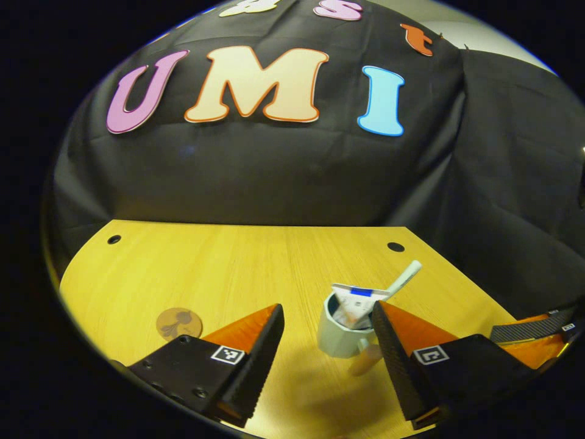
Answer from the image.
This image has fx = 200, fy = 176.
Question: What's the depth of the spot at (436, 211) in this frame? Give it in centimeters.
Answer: It's 62.5 centimeters away.

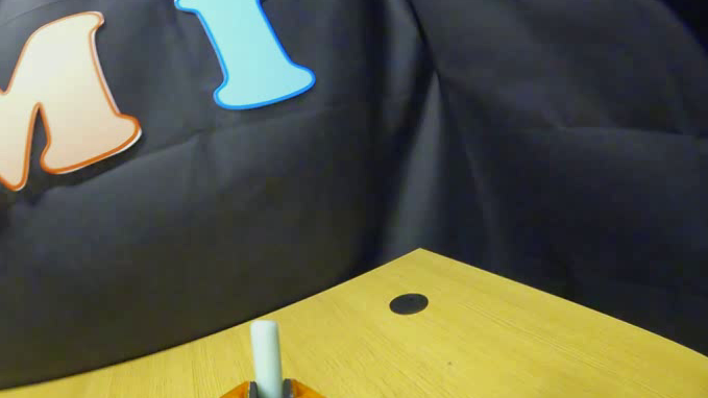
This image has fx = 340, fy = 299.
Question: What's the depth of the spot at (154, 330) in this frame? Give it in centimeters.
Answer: It's 39.0 centimeters away.

